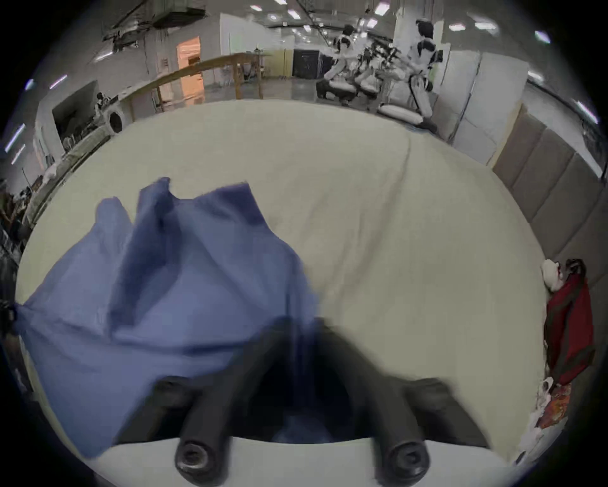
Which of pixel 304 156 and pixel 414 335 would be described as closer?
pixel 414 335

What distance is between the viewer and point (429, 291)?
0.13m

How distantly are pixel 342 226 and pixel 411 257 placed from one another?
7.5 cm

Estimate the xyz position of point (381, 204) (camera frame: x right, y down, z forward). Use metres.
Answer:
(0.090, -0.046, 0.194)

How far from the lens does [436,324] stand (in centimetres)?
11.6

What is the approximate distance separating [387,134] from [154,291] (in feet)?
1.68

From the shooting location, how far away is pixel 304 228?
0.541 ft

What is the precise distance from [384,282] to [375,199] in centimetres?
10.4

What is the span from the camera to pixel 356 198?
0.642 feet

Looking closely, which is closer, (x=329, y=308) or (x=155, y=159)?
(x=329, y=308)

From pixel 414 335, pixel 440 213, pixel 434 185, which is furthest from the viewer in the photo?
pixel 434 185

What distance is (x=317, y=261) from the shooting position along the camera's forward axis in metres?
0.15

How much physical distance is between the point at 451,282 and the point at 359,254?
0.10 m

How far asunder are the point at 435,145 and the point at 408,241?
493 millimetres

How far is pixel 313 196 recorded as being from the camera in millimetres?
192

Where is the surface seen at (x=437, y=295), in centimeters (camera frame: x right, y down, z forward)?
(12.3, 4.7, 13.2)

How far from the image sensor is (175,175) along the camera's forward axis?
210mm

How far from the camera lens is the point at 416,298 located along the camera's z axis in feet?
0.43

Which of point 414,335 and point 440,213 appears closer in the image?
point 414,335

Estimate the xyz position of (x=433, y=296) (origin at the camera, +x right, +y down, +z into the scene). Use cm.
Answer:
(11.6, 4.8, 13.1)

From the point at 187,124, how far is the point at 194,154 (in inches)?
10.80

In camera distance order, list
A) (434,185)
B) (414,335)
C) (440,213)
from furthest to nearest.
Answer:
(434,185), (440,213), (414,335)

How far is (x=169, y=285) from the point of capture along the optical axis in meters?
0.10
